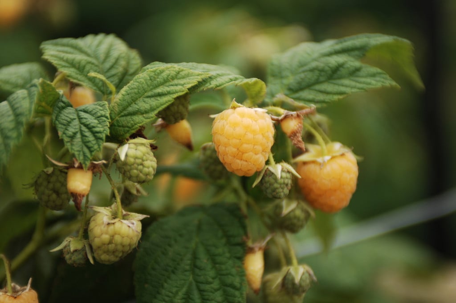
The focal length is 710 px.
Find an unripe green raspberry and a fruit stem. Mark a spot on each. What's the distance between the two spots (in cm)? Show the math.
Unripe green raspberry: at (113, 234), depth ≈ 21.9 cm
Fruit stem: at (115, 191), depth ≈ 22.4 cm
Offset in the image plane ≈ 1.3 cm
Depth offset = 22.4 - 21.9 = 0.5 cm
Straight-line distance = √(offset in the image plane² + depth offset²) = √(1.3² + 0.5²) = 1.4 cm
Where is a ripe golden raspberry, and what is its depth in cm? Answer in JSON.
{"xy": [243, 139], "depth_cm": 22.4}
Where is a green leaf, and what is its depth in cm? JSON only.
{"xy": [336, 68], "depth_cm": 26.0}
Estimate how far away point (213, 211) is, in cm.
27.0
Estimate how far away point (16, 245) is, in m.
0.300
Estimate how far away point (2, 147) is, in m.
0.207
